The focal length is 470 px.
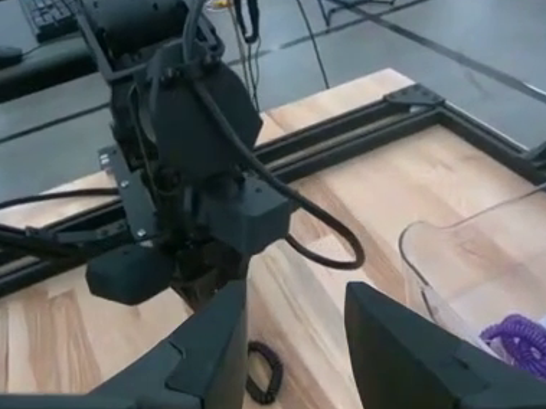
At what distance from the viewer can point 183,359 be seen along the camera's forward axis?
2.64 inches

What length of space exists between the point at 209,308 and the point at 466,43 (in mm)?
2989

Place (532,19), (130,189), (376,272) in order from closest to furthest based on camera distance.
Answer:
1. (376,272)
2. (130,189)
3. (532,19)

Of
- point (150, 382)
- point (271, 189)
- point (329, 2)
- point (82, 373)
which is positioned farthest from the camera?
point (329, 2)

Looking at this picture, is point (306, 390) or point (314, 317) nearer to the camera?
point (306, 390)

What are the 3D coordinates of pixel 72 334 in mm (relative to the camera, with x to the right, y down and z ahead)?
(-198, 129, 450)

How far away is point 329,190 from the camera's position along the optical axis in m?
0.564

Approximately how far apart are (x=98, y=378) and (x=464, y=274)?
35.0 cm

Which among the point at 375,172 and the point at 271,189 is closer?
the point at 271,189

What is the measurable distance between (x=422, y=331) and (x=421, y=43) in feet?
9.826

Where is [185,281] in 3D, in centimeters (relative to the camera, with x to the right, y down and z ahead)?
(-7.0, 6.1, 36.5)

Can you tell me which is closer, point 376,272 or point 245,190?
point 245,190

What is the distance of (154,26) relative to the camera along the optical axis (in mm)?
315

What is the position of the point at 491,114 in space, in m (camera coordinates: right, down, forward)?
(0.985, -0.405, 2.161)

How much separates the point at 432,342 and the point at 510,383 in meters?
0.015

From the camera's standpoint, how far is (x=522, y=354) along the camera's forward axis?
0.361 m

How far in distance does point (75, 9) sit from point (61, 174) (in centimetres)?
210.2

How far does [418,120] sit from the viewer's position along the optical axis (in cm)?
62.7

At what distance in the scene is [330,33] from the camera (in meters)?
3.102

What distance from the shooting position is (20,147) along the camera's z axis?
249.6 cm

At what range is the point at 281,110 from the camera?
0.716 m

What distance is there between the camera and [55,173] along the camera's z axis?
7.372 ft

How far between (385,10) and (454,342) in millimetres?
3511
